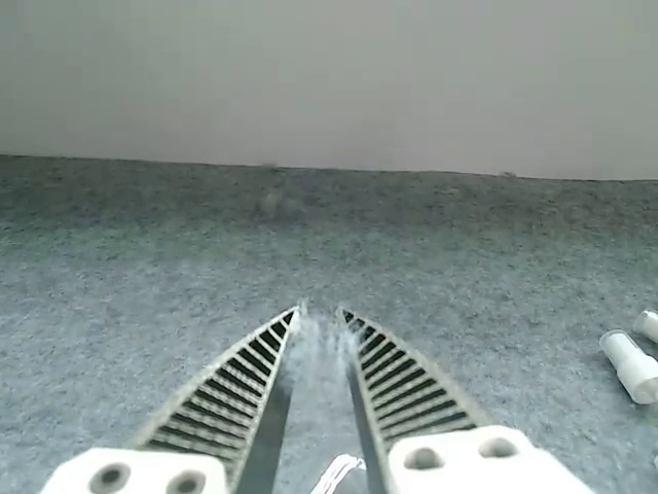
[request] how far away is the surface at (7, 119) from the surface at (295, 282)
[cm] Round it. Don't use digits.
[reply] Thirty-four centimetres
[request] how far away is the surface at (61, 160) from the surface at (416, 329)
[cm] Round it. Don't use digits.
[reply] Thirty-eight centimetres
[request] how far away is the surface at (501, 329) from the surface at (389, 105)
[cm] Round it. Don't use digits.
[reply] Twenty-four centimetres
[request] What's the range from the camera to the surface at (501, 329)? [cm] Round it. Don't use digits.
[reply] Thirty-one centimetres
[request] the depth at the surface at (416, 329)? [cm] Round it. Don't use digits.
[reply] Thirty centimetres
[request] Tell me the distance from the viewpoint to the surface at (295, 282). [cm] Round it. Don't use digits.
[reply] Thirty-three centimetres
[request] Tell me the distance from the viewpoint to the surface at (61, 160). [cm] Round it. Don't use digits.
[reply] Forty-six centimetres
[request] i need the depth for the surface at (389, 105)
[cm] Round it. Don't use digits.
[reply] Forty-four centimetres
